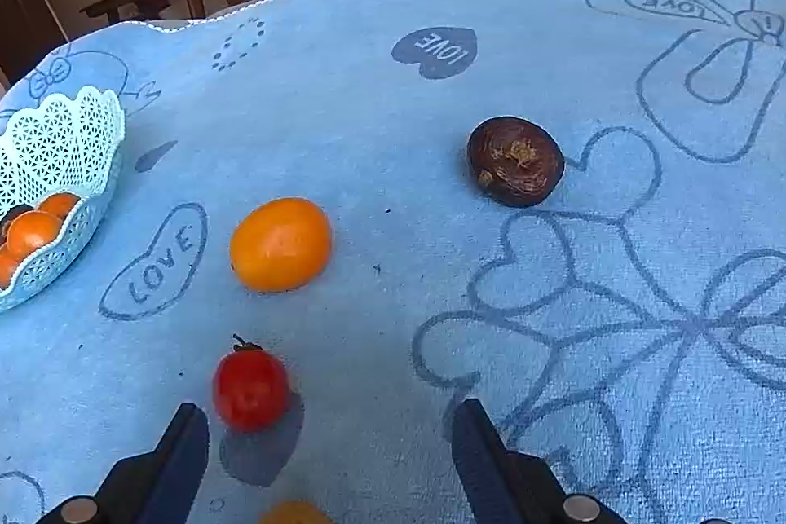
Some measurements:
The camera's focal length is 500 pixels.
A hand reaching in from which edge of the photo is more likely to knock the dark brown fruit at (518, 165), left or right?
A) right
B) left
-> A
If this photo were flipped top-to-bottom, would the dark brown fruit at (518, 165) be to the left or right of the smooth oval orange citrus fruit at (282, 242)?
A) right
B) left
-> A
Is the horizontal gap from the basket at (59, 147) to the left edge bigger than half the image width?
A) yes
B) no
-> B
